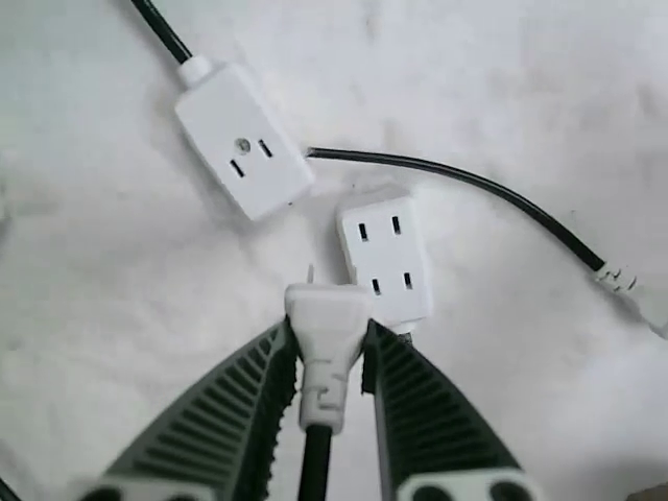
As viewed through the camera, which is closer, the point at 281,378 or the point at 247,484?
the point at 247,484

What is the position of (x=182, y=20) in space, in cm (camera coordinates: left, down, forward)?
(4.8, -7.5, 15.9)

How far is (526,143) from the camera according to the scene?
0.565 ft

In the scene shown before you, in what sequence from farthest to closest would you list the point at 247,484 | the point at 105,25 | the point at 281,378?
the point at 105,25, the point at 281,378, the point at 247,484

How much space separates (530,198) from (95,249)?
0.170 m

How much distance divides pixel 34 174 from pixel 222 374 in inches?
4.87

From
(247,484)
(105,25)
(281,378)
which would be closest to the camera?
(247,484)

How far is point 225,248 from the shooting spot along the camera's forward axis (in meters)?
0.187

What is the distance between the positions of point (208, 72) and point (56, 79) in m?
0.056

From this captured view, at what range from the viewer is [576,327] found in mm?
199

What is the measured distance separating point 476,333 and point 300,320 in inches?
4.13

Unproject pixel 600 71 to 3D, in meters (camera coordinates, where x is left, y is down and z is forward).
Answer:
(-0.094, -0.060, 0.163)

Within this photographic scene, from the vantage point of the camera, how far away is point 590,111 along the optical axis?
16.8cm

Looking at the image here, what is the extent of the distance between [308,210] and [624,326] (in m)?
0.141

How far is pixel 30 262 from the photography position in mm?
188

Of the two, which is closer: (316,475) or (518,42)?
(316,475)

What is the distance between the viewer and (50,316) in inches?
7.79

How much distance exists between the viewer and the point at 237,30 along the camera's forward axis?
6.29 inches

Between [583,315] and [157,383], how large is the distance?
186mm

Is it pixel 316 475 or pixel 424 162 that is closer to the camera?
pixel 316 475

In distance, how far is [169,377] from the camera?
211 millimetres

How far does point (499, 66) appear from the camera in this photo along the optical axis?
16.3cm

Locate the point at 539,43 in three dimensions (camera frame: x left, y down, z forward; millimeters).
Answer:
(-72, -68, 160)
